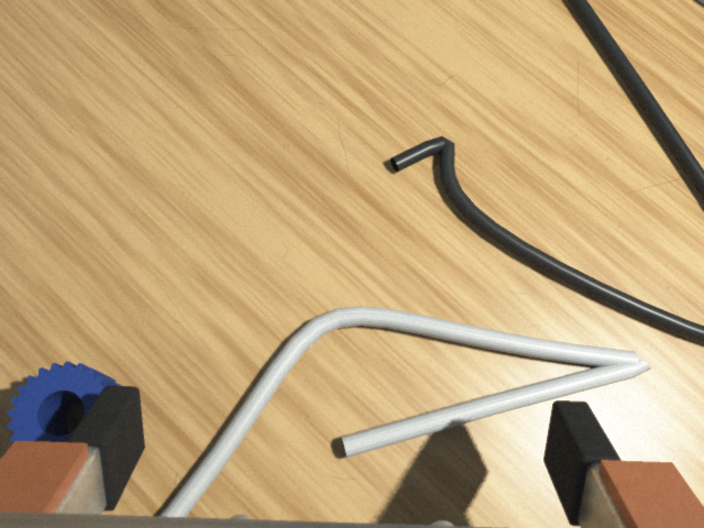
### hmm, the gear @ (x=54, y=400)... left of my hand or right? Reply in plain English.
The side of the gripper that the gear @ (x=54, y=400) is on is the left.

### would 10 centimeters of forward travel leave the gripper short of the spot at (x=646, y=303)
Nope

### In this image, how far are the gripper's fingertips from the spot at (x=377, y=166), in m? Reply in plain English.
The distance separating the spot at (x=377, y=166) from the fingertips is 0.099 meters.

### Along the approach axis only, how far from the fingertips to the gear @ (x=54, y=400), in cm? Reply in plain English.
The axial distance from the jaws to the gear @ (x=54, y=400) is 1.2 centimeters.

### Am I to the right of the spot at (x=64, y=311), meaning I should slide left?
Yep

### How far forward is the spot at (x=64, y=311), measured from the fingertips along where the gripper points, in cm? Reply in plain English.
The forward distance from the fingertips along the gripper's axis to the spot at (x=64, y=311) is 4.2 centimeters.

